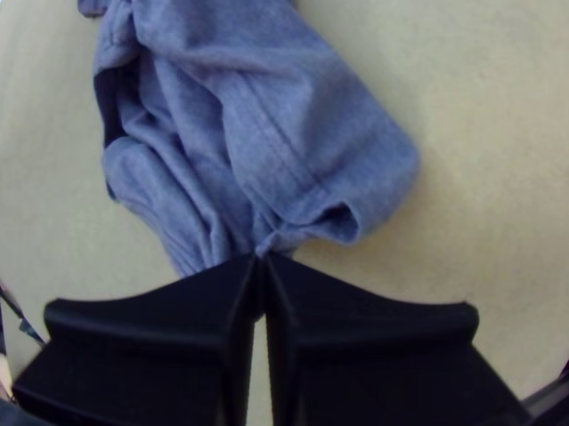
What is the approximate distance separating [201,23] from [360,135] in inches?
3.96

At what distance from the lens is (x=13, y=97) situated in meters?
0.26

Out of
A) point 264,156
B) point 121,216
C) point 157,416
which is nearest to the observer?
point 157,416

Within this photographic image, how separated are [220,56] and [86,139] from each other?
0.523 ft

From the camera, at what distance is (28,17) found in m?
0.25

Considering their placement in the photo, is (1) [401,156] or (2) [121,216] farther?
(2) [121,216]

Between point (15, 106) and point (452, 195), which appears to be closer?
point (452, 195)

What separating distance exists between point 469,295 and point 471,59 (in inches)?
5.43

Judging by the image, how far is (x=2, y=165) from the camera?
0.26 m

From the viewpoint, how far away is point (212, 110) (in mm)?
147

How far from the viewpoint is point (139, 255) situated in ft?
0.67

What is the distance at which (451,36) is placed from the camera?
0.465 feet

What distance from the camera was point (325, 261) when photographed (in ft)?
0.56

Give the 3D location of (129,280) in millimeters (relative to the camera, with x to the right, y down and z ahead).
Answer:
(-116, 54, 207)

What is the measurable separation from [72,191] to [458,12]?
32.6cm

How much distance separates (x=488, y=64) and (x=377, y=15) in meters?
0.08

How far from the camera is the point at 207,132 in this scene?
0.14 metres

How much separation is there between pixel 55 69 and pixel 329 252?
1.042 ft

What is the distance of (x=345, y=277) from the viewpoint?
167mm

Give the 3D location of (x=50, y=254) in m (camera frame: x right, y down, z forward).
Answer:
(-0.228, 0.049, 0.235)

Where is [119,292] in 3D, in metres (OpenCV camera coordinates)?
(-0.128, 0.066, 0.211)

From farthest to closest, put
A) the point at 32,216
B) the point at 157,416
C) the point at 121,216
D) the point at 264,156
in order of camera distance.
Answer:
the point at 32,216, the point at 121,216, the point at 264,156, the point at 157,416

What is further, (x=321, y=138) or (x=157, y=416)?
(x=321, y=138)
